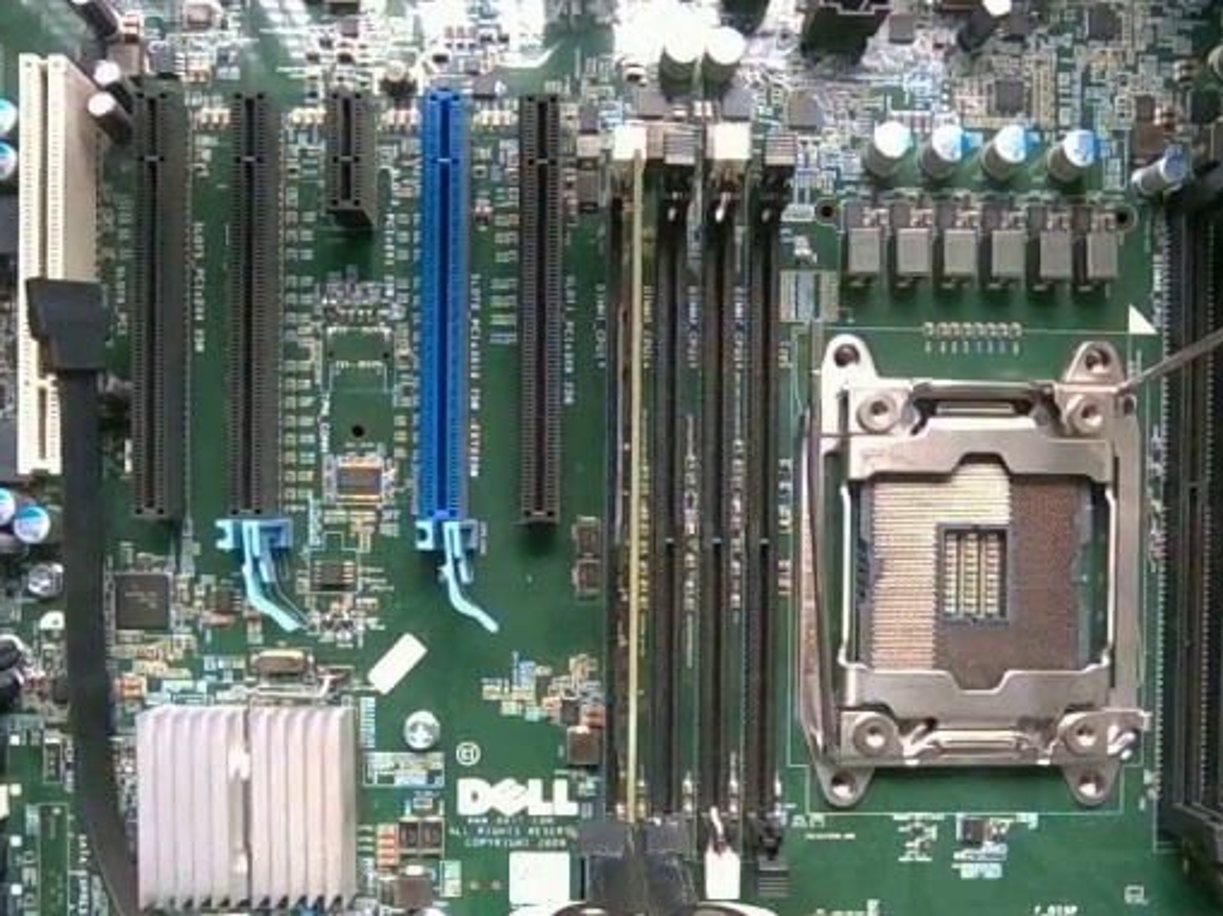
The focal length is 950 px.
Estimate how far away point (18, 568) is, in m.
0.209
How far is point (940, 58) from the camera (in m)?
0.212
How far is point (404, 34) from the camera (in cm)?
21.0
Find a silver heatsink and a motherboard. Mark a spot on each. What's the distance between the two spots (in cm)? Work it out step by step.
Silver heatsink: pixel (246, 792), depth ≈ 20.3 cm
Motherboard: pixel (551, 222), depth ≈ 20.5 cm
Gap in the image plane ≈ 14.0 cm
Depth gap = 20.5 - 20.3 = 0.2 cm
Distance = √(gap in the image plane² + depth gap²) = √(14.0² + 0.2²) = 14.0 cm
